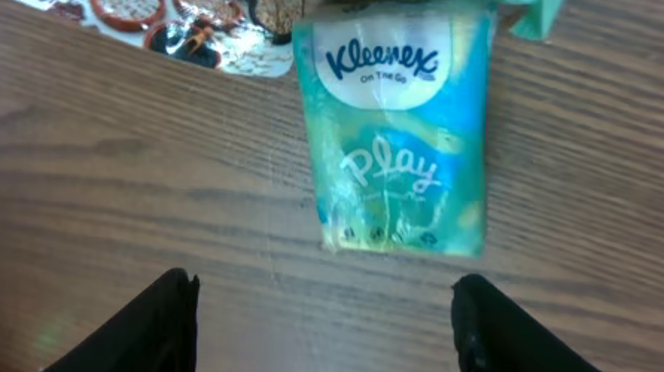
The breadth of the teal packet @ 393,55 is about 49 mm.
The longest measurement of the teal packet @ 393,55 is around 73 mm.
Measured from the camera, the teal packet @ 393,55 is 125 mm away.
